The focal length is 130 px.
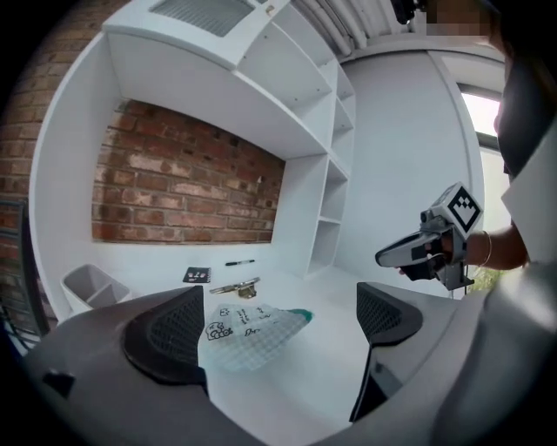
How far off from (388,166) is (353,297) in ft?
2.260

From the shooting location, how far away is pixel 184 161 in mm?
383

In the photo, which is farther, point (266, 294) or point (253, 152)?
point (253, 152)

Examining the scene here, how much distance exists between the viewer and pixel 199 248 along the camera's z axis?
1.360 feet

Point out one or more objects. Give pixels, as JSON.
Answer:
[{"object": "pouch", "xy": [247, 328]}]

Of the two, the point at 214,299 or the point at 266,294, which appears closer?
the point at 214,299

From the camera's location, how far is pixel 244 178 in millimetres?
578

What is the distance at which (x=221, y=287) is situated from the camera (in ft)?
1.121

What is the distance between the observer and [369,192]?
63.5 cm

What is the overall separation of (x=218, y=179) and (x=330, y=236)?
62.0cm

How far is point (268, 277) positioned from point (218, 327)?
27.9 cm

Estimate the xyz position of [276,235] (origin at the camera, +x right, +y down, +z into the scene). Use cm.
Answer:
(-2.9, 6.4, 62.3)

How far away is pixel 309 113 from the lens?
50.6 cm

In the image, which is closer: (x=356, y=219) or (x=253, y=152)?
(x=253, y=152)

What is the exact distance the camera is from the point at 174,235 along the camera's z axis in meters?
0.408

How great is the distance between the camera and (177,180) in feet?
1.254

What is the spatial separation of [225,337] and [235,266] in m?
0.340

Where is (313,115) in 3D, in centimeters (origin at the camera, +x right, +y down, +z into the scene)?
(14.0, -47.9, 49.0)
